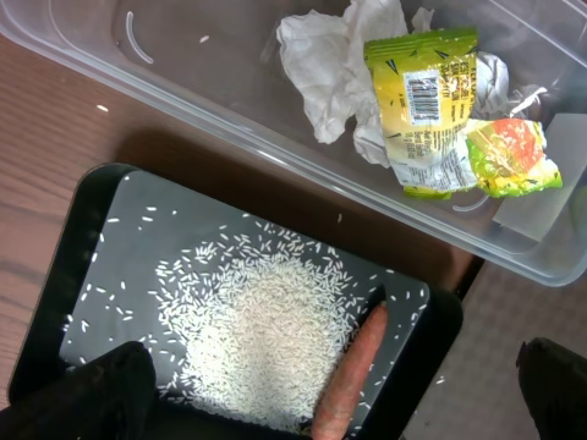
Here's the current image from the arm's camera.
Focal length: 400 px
Q: how far pixel x=191, y=153 from pixel x=312, y=395
Measure in cm. Number only.
A: 21.5
Q: Could you estimate how far pixel x=207, y=60 is from the camera, in cm? Number only.
A: 26.4
Q: Which lies at the greater depth: pixel x=511, y=150 or pixel x=191, y=153?
A: pixel x=191, y=153
Q: How far is pixel x=207, y=60 away from pixel x=317, y=47, in cm? Number only.
A: 7.2
Q: Is pixel x=317, y=47 or pixel x=312, y=395 the nearer one?
A: pixel x=317, y=47
